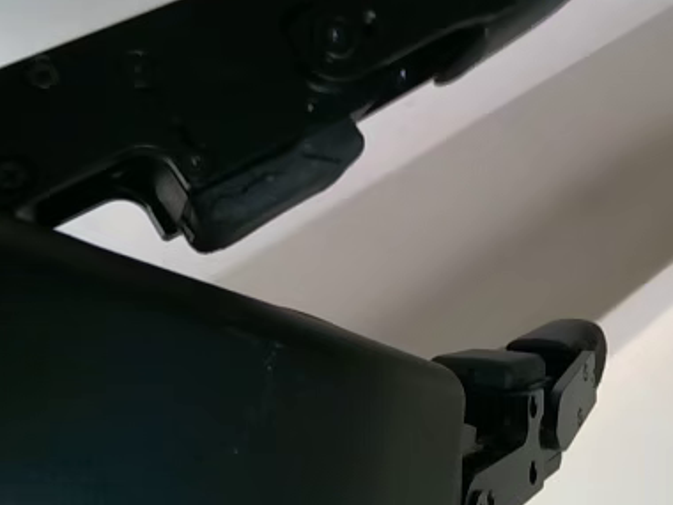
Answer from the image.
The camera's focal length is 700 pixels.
In this picture, how far from the camera is the spot at pixel 411,268?
A. 1.469 m
B. 0.916 m
B.
The spot at pixel 564,491 and the spot at pixel 620,73: which is further from the camera?
A. the spot at pixel 620,73
B. the spot at pixel 564,491
A.
Which one is more in the foreground, the spot at pixel 277,234 or the spot at pixel 571,256?
A. the spot at pixel 571,256
B. the spot at pixel 277,234
B.
Let me know the depth of the spot at pixel 569,305.
A. 0.415 m
B. 0.899 m
C. 0.192 m
D. 0.089 m
B.
From this vantage point, how far off is the spot at pixel 611,190?
A. 0.953 m
B. 0.600 m
A.
